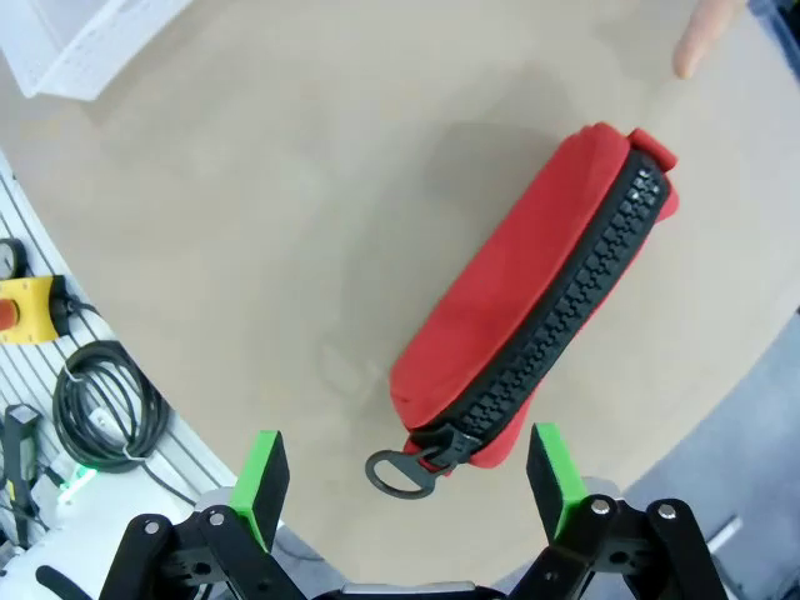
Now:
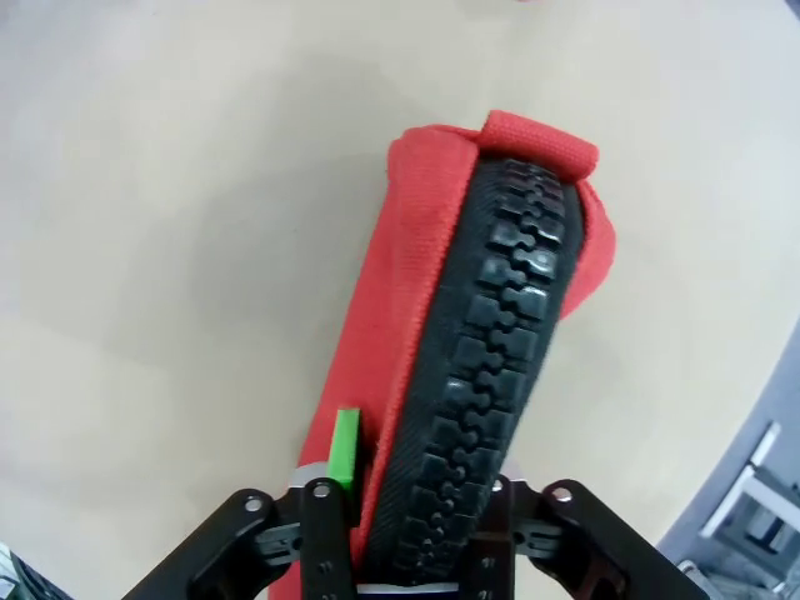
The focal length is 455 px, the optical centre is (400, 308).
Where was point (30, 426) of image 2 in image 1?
[229, 228]
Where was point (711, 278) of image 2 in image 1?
[719, 280]
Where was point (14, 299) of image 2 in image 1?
[266, 131]
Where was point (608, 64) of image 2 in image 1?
[687, 131]
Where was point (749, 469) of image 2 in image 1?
hidden
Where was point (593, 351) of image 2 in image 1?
[639, 295]
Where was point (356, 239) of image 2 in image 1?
[529, 177]
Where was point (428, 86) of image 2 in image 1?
[588, 109]
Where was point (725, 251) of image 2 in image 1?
[732, 268]
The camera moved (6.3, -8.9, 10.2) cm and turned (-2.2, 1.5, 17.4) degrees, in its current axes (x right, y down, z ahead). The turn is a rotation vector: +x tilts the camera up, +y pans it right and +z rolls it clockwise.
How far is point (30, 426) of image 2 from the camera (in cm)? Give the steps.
Same point in image 1: (229, 228)
Lens distortion: too large to triangulate
Depth ~ 17.8 cm
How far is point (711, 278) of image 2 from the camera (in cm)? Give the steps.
Same point in image 1: (719, 280)
Lens distortion: too large to triangulate
Depth ~ 19.2 cm
